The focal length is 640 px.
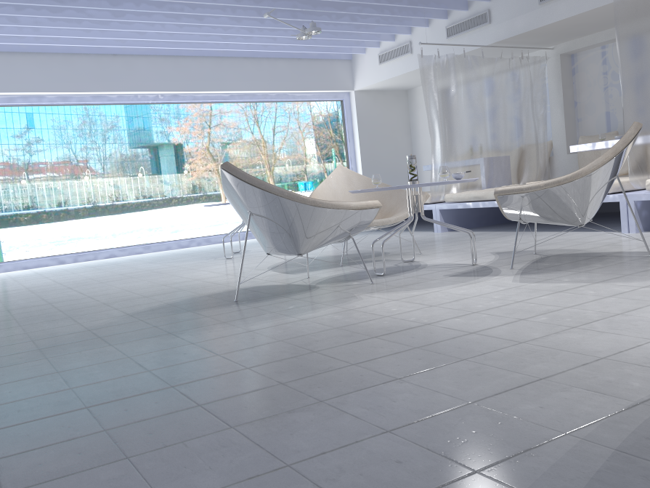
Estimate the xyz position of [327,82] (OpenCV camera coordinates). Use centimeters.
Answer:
(3, -234, 933)

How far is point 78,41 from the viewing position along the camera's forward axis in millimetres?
7224

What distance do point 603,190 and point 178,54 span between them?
20.0 ft

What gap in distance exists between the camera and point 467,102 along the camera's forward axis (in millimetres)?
6996

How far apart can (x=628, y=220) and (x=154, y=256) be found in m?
5.05

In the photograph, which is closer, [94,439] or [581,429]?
[581,429]

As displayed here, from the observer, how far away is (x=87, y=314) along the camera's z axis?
3580 millimetres

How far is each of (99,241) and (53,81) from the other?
272cm

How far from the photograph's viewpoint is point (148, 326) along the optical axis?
3.03 m

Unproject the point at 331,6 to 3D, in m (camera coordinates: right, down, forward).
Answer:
(0.07, -2.54, 6.87)

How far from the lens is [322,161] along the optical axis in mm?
11361

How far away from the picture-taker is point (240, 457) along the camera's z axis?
137 centimetres

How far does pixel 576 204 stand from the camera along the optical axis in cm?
349

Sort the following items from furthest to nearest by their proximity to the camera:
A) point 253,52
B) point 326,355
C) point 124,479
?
point 253,52, point 326,355, point 124,479

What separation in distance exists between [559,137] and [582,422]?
6.97 meters

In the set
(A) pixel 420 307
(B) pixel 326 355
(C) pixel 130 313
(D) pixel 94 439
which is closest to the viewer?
(D) pixel 94 439

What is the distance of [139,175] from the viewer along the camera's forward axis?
9741 mm

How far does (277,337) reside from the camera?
251cm

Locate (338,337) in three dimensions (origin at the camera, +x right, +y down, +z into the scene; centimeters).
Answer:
(5, 35, 240)

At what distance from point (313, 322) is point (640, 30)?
12.7ft

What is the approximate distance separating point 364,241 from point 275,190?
341cm

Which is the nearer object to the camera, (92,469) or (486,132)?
(92,469)

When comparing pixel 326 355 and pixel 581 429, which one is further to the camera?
pixel 326 355
